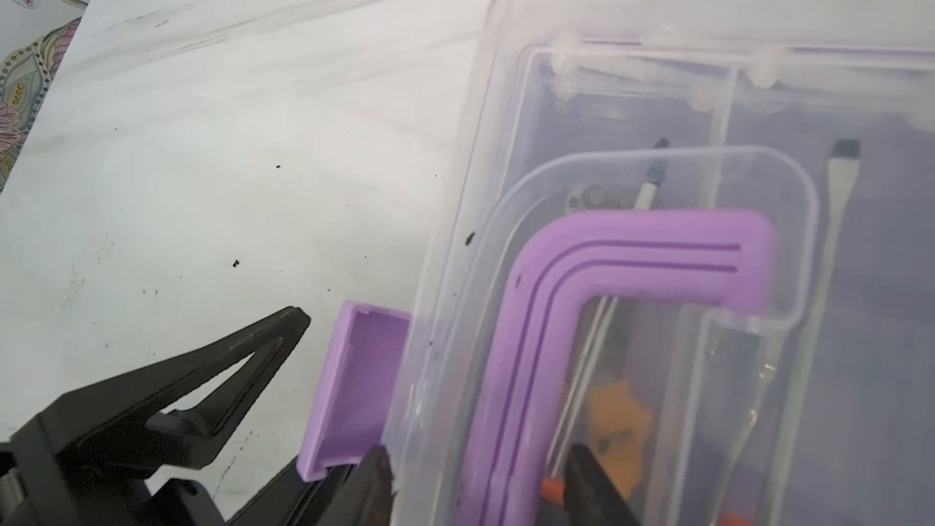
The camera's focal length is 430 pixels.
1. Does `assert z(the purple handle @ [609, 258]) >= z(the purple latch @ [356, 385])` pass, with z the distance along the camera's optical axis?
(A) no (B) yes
A
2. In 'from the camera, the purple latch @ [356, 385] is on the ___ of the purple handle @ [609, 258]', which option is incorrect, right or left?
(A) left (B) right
B
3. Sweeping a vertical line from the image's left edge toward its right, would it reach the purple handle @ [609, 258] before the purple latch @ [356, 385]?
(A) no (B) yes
A
